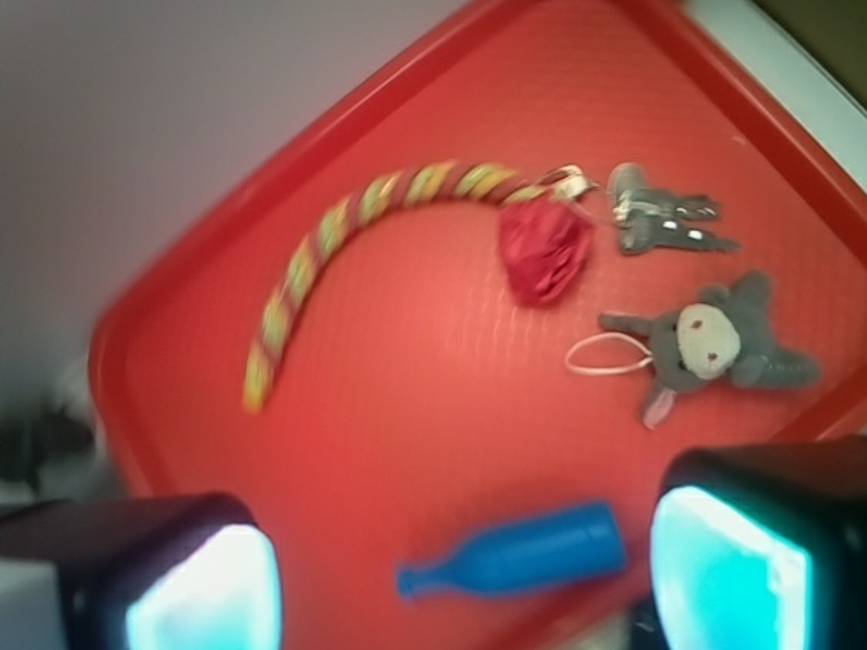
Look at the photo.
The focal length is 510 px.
**Question:** How wide is the blue bottle from the gripper's point of view in meters?
**Answer:** About 0.032 m.

**Question:** Find the distance between the blue bottle and the camera. Answer in meters.
**Answer:** About 0.231 m.

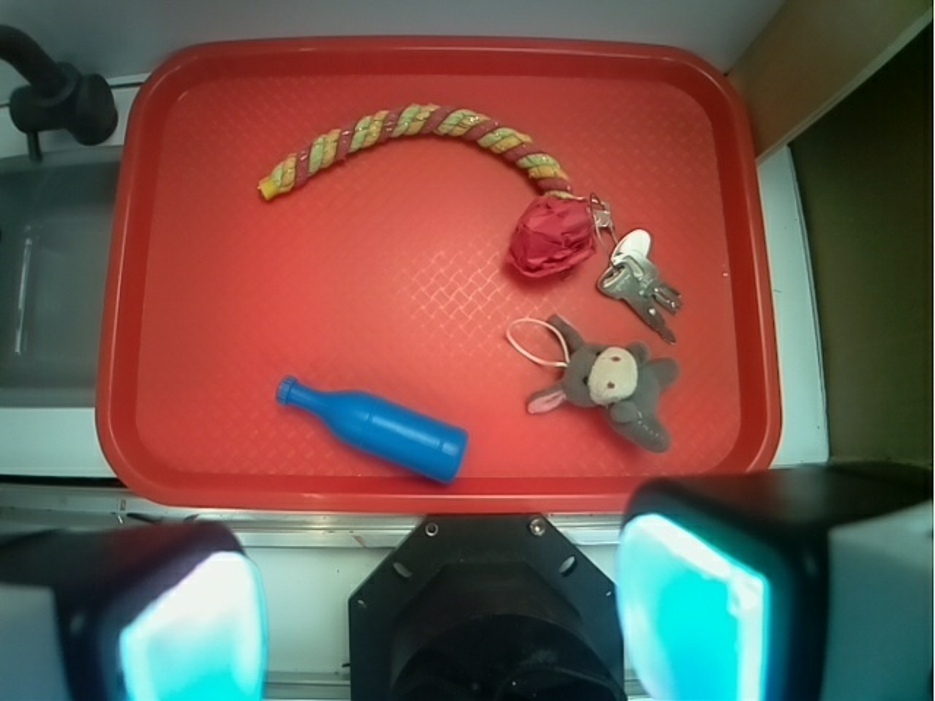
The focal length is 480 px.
**Question:** Find the distance between the blue bottle and the camera. Answer in meters.
**Answer:** About 0.263 m.

